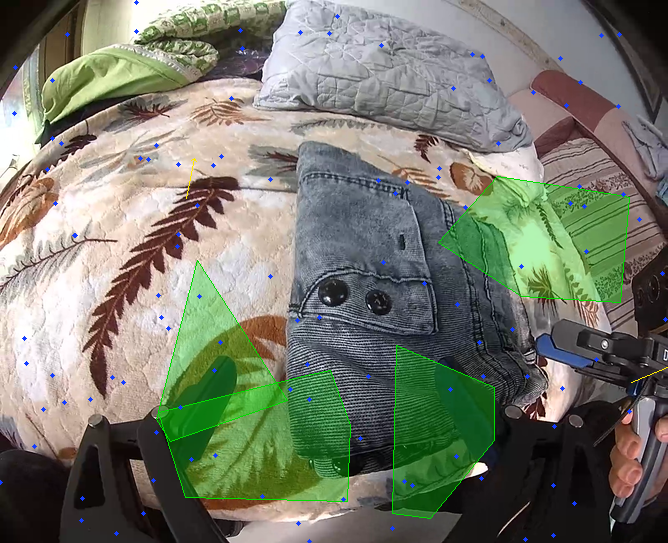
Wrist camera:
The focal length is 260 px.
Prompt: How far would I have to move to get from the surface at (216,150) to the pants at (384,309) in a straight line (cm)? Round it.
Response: about 28 centimeters

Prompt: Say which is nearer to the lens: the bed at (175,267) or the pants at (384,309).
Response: the pants

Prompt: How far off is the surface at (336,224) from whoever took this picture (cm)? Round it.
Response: about 15 centimeters

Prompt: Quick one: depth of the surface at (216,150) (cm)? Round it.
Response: about 26 centimeters

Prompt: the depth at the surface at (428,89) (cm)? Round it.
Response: about 37 centimeters

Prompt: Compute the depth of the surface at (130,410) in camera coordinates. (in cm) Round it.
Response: about 10 centimeters

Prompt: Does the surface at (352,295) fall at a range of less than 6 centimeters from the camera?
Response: no

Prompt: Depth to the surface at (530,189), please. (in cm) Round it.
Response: about 42 centimeters

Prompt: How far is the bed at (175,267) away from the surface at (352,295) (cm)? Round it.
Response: about 13 centimeters

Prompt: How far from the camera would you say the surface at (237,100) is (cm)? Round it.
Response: about 36 centimeters

